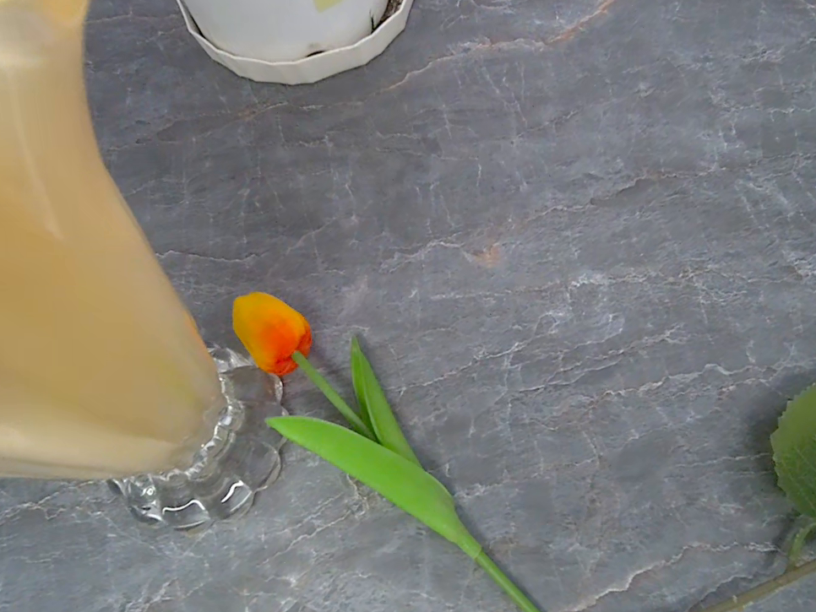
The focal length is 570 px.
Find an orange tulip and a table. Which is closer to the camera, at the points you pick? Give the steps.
Orange tulip: pixel (270, 331), depth ≈ 27.9 cm
Table: pixel (672, 232), depth ≈ 32.1 cm
Comparison: 27.9 < 32.1
Closer to the camera: orange tulip
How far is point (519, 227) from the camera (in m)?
0.327
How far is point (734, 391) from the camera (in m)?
0.289
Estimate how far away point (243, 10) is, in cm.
32.8
